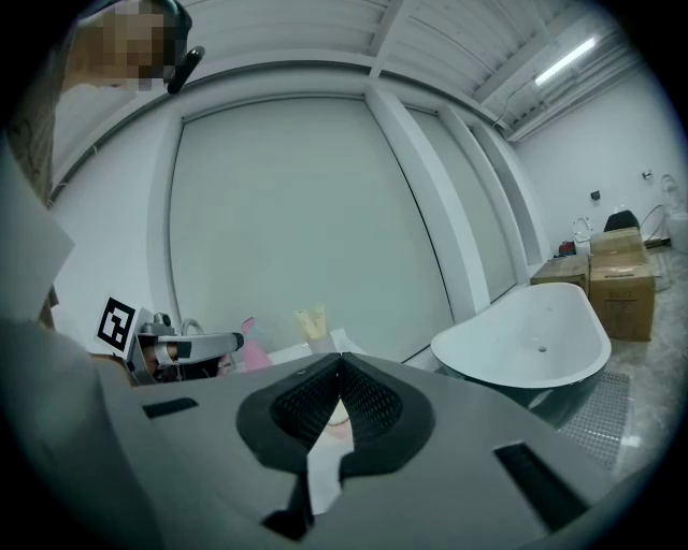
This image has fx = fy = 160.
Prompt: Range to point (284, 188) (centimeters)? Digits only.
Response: 85.7

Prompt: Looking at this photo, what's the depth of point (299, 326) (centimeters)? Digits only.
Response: 59.7

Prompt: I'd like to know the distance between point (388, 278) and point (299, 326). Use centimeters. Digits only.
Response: 58.2

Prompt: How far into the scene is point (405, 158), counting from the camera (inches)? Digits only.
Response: 40.7

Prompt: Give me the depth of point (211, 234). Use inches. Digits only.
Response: 28.7

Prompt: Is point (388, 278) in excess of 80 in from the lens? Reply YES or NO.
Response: NO

